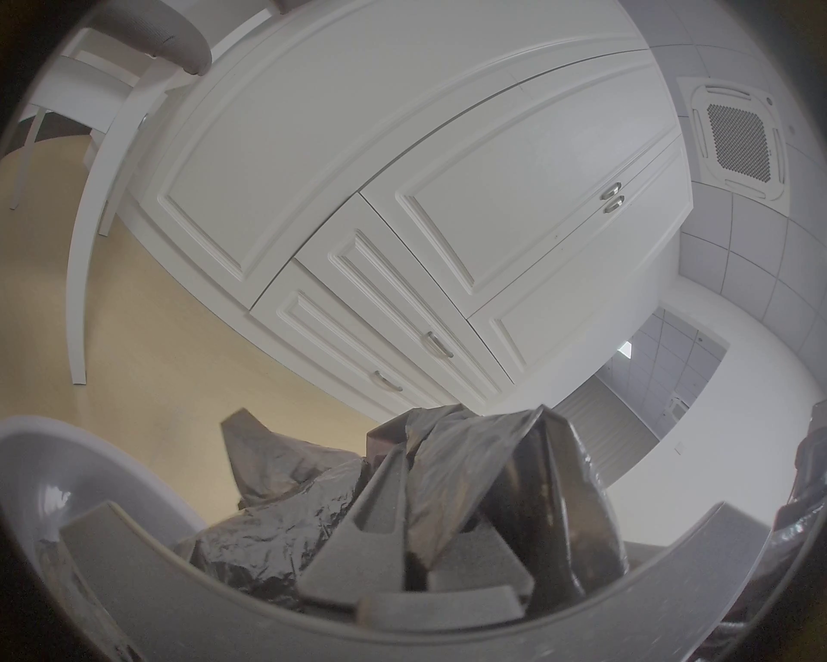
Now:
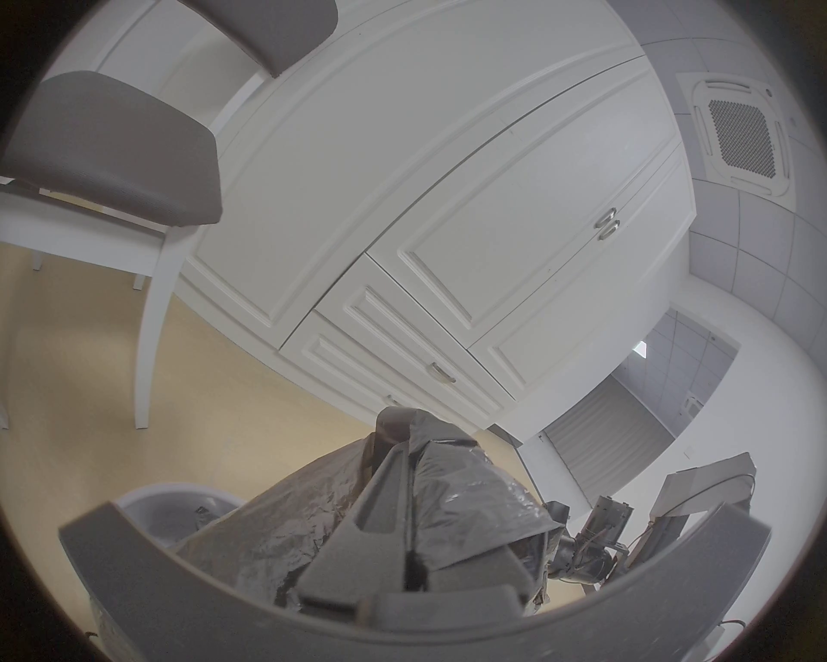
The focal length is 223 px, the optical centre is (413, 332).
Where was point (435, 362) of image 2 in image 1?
[431, 332]
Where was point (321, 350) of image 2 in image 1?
[299, 311]
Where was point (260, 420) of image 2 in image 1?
[220, 391]
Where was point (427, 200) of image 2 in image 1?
[432, 141]
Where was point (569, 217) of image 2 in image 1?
[577, 184]
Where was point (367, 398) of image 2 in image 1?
[350, 374]
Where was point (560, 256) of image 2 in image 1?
[567, 223]
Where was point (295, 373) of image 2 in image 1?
[268, 341]
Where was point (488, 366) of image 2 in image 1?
[488, 342]
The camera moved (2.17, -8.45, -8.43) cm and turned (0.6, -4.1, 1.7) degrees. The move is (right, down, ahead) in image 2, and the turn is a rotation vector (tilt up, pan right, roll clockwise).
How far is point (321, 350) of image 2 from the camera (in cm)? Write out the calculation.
Same point in image 1: (299, 311)
Lens distortion: too large to triangulate
Depth: about 57.9 cm
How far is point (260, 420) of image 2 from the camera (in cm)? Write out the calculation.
Same point in image 1: (220, 391)
Lens distortion: too large to triangulate
Depth: about 46.0 cm
